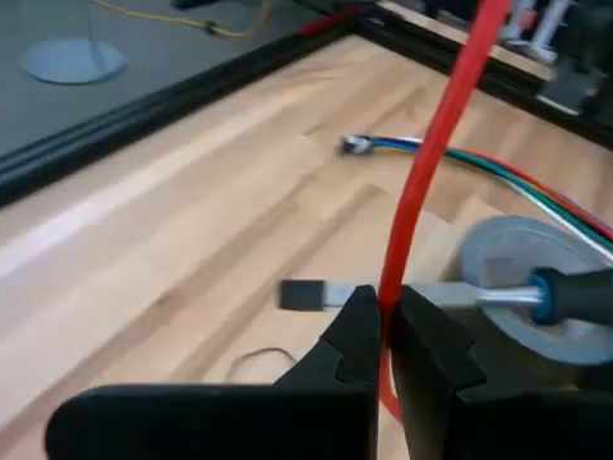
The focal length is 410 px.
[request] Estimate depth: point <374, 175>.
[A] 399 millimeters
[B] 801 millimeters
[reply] A
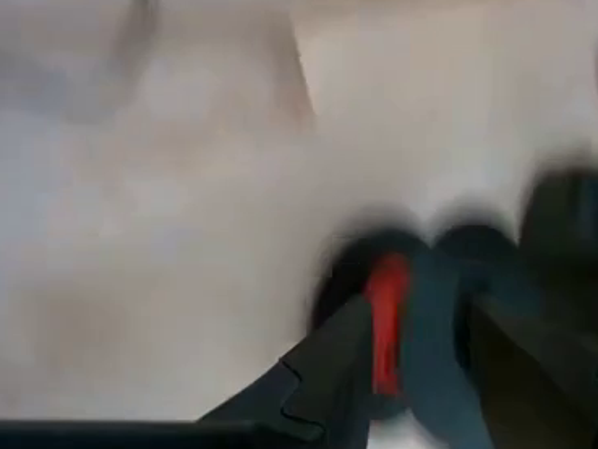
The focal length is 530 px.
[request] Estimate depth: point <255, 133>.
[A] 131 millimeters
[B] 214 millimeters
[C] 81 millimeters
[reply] A
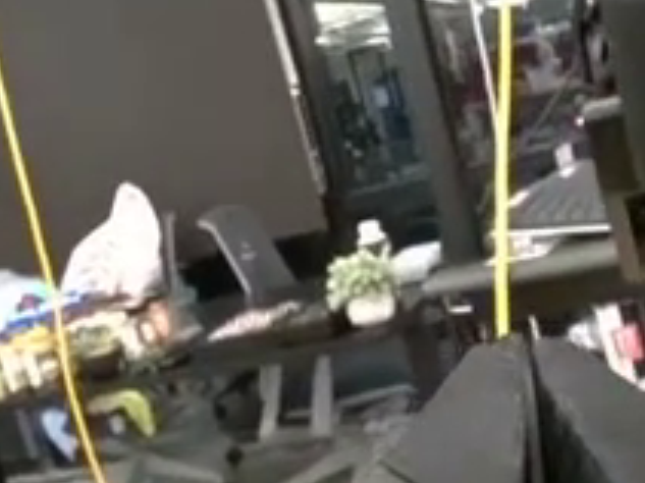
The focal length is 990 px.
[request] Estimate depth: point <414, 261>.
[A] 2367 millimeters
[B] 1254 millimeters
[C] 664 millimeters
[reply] A
